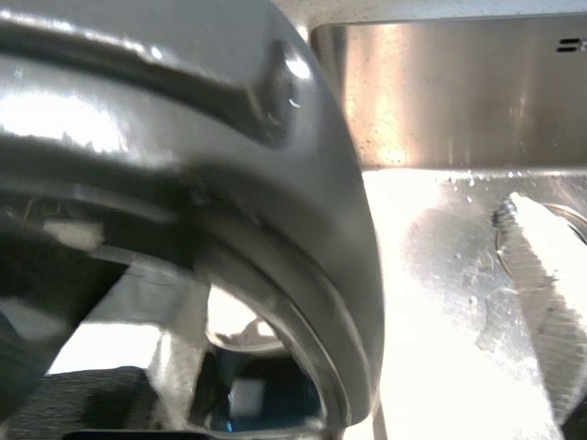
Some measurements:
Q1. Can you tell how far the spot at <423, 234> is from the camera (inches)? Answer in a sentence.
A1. In camera coordinates, the spot at <423, 234> has a depth of 20.5 inches.

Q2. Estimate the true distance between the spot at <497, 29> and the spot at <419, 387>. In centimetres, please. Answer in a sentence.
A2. distance from the spot at <497, 29> to the spot at <419, 387> is roughly 33.7 centimetres

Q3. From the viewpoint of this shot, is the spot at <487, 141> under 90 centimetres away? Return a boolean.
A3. true

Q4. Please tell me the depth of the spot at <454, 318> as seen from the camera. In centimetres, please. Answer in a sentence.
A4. The distance between the lens and the spot at <454, 318> is 47.1 centimetres.

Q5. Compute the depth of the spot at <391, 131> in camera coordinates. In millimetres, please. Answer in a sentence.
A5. Relative to the camera, the spot at <391, 131> sits at a depth of 507 millimetres.

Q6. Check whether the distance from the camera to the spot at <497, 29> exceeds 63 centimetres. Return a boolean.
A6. false

